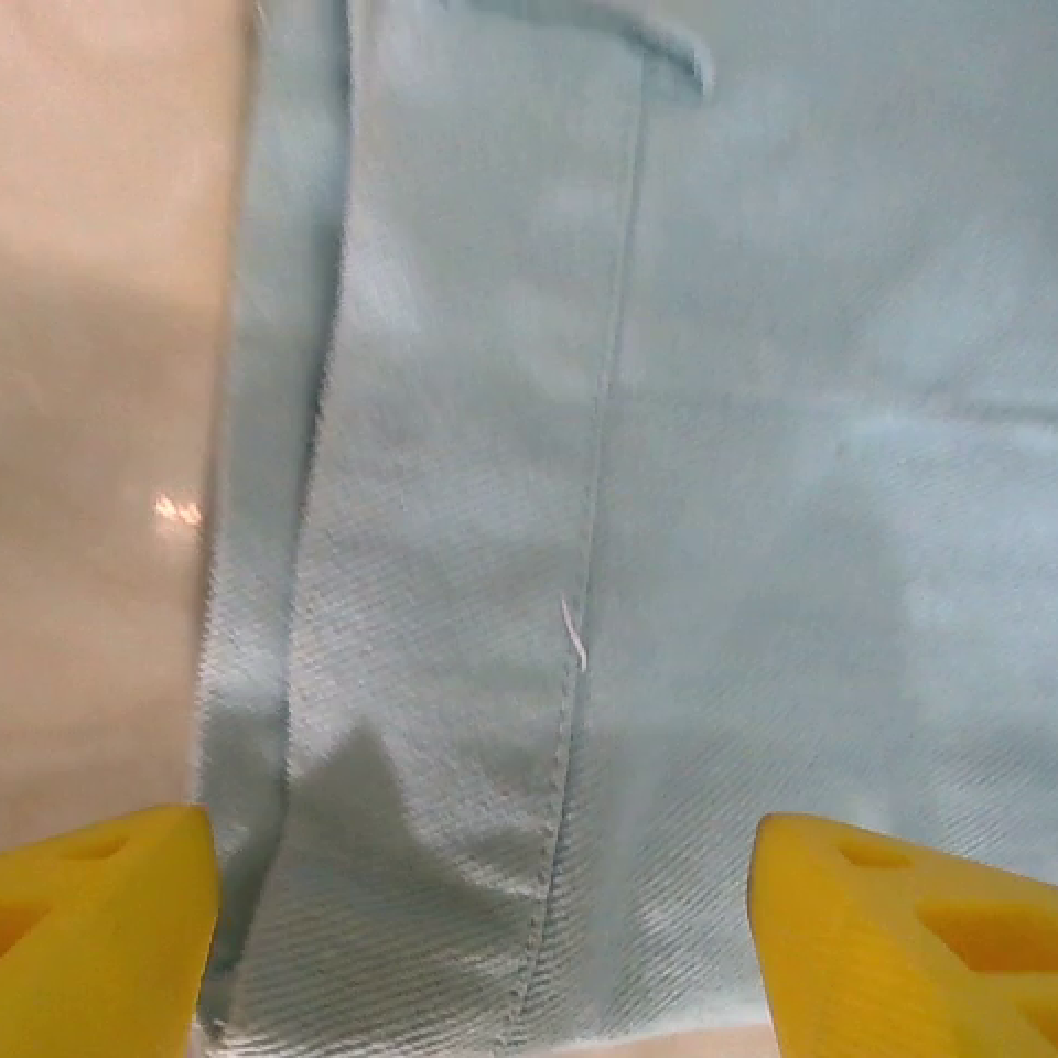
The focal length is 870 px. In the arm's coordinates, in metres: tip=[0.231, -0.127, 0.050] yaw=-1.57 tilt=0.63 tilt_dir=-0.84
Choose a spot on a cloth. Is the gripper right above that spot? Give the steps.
Cloth: at (728, 474)
Going straight down, the gripper lands at: (386, 779)
Offset right in the picture ≈ 0.061 m
Offset up in the picture ≈ 0.042 m
Picture right, in the arm's axes = (cos(yaw), sin(yaw)) = (cos(-1.57), sin(-1.57)) = (0.001, -1.000)
Picture up, in the arm's axes = (-sin(yaw), cos(yaw)) = (1.000, 0.001)
Move = offset right · picture right + offset up · picture up = 0.061 · (0.001, -1.000) + 0.042 · (1.000, 0.001) = (0.042, -0.061) m
Target = tip + move = (0.231, -0.127) + (0.042, -0.061) = (0.273, -0.188) m
Length of the move = √(0.042² + (-0.061)²) = 0.074 m
Lined up (within 0.02 m)? 0.074 ≥ 0.02, so no
